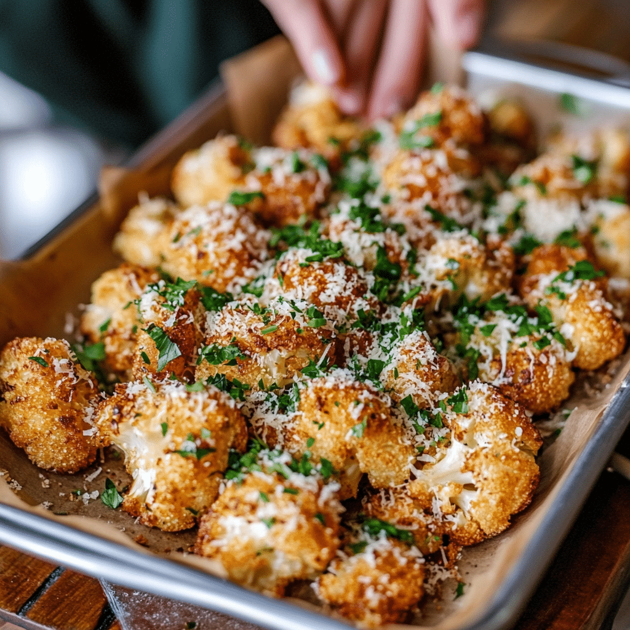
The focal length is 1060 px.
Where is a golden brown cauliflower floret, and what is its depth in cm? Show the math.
Pixel: (480, 466)
Edges: (458, 544), (498, 390)
Size in pixels = sqrt((498 - 458)^2 + (544 - 390)^2) = 159 px
Actual size: about 5.0 cm
Depth = focal length * actual size / size in pixels = 1060 * 5.0 / 159 = 33.3 cm
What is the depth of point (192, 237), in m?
0.393
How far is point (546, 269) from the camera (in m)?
0.397
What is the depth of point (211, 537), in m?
0.314
